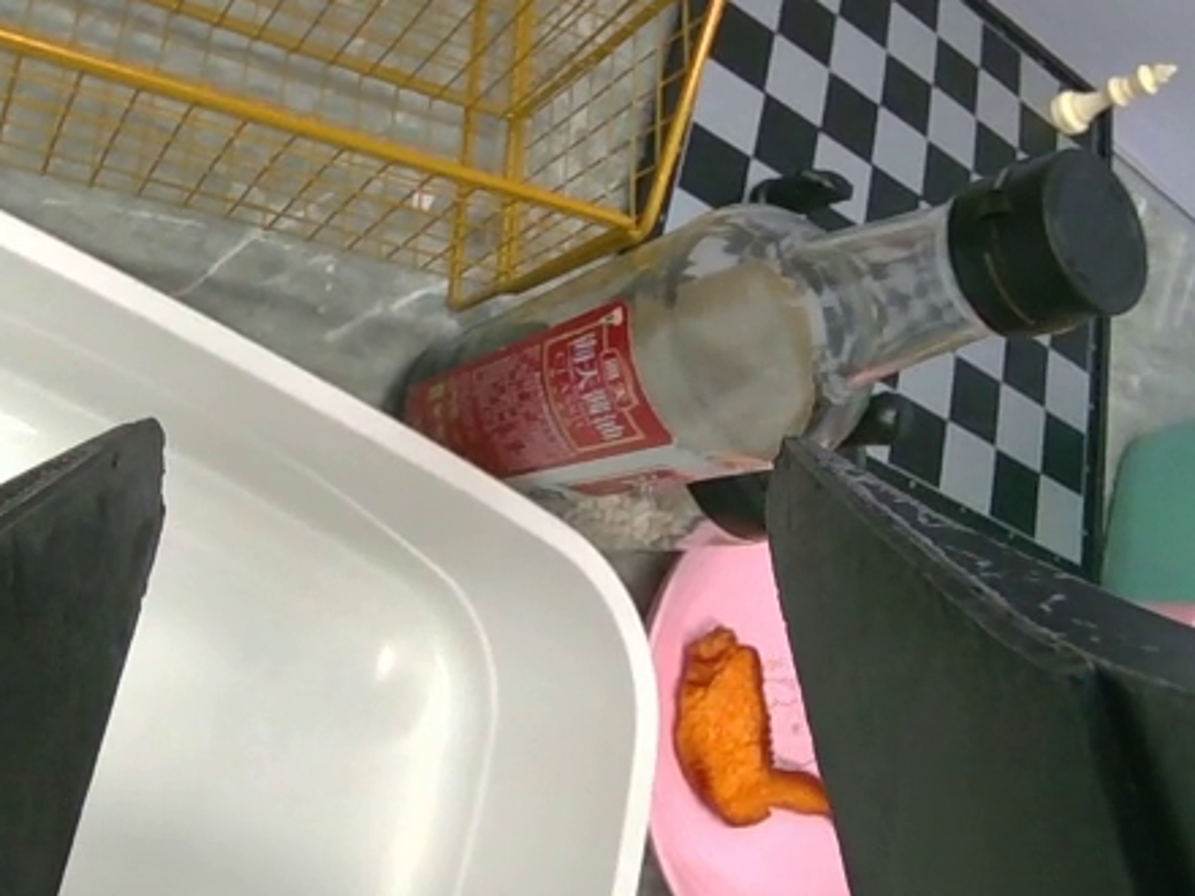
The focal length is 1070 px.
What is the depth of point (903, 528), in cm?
10.5
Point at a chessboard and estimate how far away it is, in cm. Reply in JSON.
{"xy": [862, 61], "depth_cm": 53.6}
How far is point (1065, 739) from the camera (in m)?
0.07
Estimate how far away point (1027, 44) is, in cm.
62.1
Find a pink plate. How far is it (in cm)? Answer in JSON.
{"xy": [764, 894], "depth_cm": 40.9}
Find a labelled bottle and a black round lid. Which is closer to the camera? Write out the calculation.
Labelled bottle: pixel (740, 332), depth ≈ 23.3 cm
Black round lid: pixel (1046, 248), depth ≈ 18.2 cm
Depths: 18.2 < 23.3
Closer to the camera: black round lid
